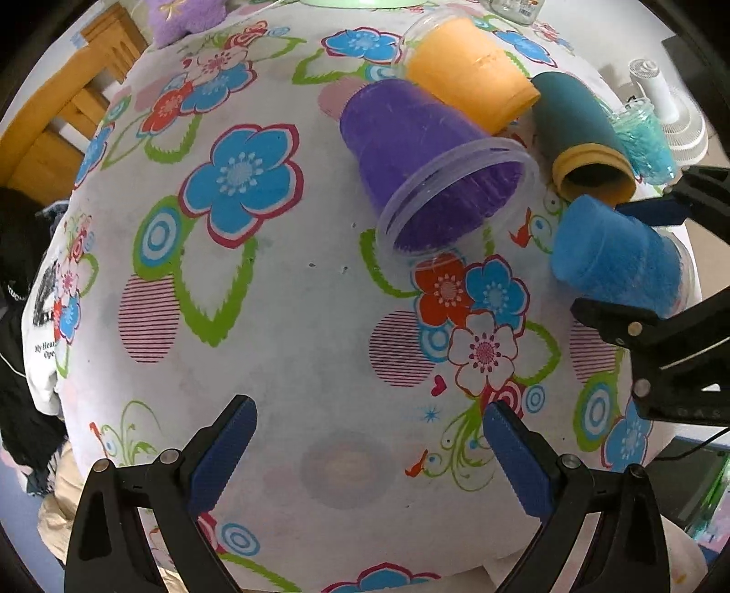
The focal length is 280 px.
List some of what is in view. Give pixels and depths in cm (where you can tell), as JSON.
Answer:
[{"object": "purple cup", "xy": [429, 169], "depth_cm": 7.8}, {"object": "wooden chair", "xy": [55, 137]}, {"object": "orange cup", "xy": [470, 73]}, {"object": "flowered tablecloth", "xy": [283, 329], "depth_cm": 13.8}]

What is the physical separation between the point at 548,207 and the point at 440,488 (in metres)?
0.188

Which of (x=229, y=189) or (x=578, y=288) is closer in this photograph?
(x=578, y=288)

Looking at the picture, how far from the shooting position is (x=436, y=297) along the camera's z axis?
14.1cm

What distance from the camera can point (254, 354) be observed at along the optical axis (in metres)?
0.136

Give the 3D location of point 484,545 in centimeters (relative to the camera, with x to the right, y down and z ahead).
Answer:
(7.7, 15.0, 12.7)

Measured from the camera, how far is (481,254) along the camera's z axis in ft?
0.472

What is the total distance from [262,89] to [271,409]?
22.9cm

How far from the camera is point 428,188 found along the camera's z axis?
81 millimetres

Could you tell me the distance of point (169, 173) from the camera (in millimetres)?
144

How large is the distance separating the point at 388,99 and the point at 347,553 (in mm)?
242

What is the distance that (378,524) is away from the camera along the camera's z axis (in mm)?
128

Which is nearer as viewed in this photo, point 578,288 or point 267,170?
point 578,288

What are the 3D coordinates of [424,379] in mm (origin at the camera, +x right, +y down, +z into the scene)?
(29, 31, 137)

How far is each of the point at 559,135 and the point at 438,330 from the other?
6.00 inches

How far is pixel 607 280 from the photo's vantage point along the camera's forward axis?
10.1 centimetres

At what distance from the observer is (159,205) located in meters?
0.142
